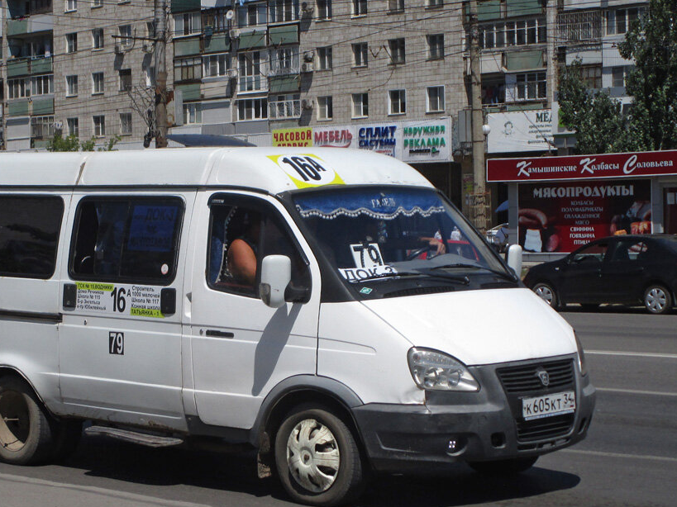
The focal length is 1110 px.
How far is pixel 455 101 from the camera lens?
4970 cm

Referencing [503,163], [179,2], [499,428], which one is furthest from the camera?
[179,2]

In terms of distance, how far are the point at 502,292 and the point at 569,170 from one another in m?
25.5

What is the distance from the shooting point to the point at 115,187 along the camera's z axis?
24.6ft

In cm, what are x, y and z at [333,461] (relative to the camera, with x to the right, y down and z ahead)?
(-3, 121, 647)

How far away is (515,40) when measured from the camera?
48.6 m

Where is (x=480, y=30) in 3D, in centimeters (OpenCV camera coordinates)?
(620, -974, 4908)

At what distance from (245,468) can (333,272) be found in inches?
86.3

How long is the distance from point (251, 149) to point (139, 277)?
1.11m

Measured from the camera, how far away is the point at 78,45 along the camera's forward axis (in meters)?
62.6

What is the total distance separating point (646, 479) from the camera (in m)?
7.39

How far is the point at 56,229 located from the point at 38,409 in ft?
4.26

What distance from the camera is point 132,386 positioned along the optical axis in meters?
7.24

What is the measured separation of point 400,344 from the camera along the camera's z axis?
20.1 feet

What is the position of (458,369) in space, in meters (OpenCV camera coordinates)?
(0.65, 0.63, 6.09)

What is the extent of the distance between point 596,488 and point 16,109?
205 ft

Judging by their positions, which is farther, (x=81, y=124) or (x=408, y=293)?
(x=81, y=124)

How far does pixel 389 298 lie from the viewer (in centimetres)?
636

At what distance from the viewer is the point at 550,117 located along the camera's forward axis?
46.7 meters

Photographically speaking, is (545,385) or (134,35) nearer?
(545,385)

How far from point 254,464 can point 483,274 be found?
2388mm

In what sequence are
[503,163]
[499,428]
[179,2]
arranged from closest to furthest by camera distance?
[499,428] → [503,163] → [179,2]
